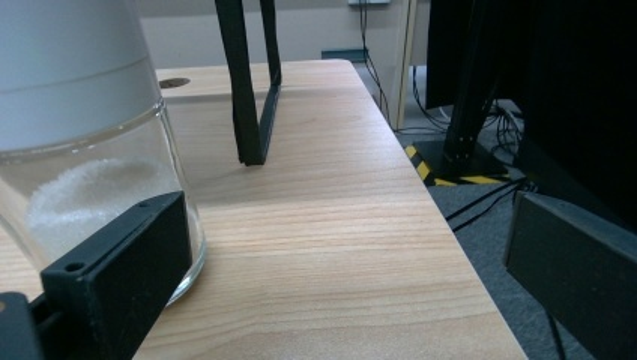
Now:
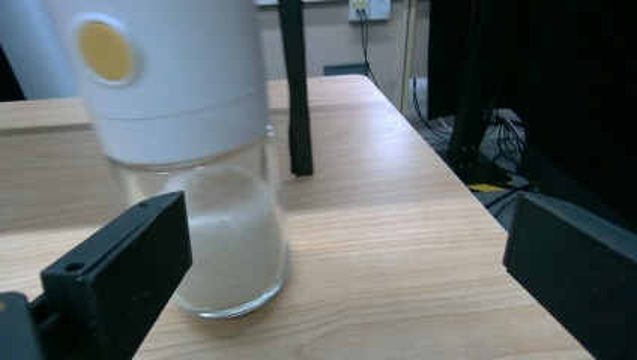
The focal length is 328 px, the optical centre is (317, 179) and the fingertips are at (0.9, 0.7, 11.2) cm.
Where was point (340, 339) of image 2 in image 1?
[239, 351]
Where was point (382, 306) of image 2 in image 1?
[295, 314]
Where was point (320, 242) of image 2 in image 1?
[250, 238]
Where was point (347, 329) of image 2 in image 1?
[251, 338]
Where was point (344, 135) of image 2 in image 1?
[308, 123]
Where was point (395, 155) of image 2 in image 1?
[356, 145]
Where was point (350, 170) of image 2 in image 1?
[305, 160]
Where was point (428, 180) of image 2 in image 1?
[384, 174]
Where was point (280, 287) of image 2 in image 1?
[188, 288]
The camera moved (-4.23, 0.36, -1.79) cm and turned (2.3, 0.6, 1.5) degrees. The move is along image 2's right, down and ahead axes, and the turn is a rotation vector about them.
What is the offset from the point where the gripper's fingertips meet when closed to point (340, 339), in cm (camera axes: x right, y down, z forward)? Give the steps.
In image 1: (239, 351)
Lens distortion: small
With the camera's turn undone = (239, 351) rotated by (-2.3, -0.6, -1.5) degrees = (238, 371)
Shift in x = 238 - 340 = -102 px
Pixels from centre = 238 - 317 = -79 px
Depth = (focal length × move right - pixels from centre × move ahead) / shift = (328 × (-4.23) - (-79) × (-1.79)) / (-102) = (-1387.44 - 141.41) / (-102) = -1528.85 / (-102) = 15.0 cm
Right of the camera = (x - centre x) × depth / focal length = (340 - 317) × 15.0 / 328 = 1.1 cm
Down from the camera = (y - centre y) × depth / focal length = (339 - 179) × 15.0 / 328 = 7.3 cm
From the fingertips = (right, down, depth) - fingertips = (1.1, 7.3, 15.0) - (0.9, 0.7, 11.2) = (0.2, 6.6, 3.8) cm
Between the fingers? no
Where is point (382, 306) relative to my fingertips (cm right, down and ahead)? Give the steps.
In image 1: (295, 314)
Lens distortion: small
With the camera's turn undone = (295, 314) rotated by (-2.3, -0.6, -1.5) degrees = (295, 330)
Shift in x = 295 - 382 = -87 px
Pixels from centre = 295 - 317 = -22 px
Depth = (focal length × move right - pixels from centre × move ahead) / shift = (328 × (-4.23) - (-22) × (-1.79)) / (-87) = (-1387.44 - 39.38) / (-87) = -1426.82 / (-87) = 16.4 cm
Right of the camera = (x - centre x) × depth / focal length = (382 - 317) × 16.4 / 328 = 3.2 cm
Down from the camera = (y - centre y) × depth / focal length = (306 - 179) × 16.4 / 328 = 6.3 cm
From the fingertips = (right, down, depth) - fingertips = (3.2, 6.3, 16.4) - (0.9, 0.7, 11.2) = (2.3, 5.6, 5.2) cm
Between the fingers? no
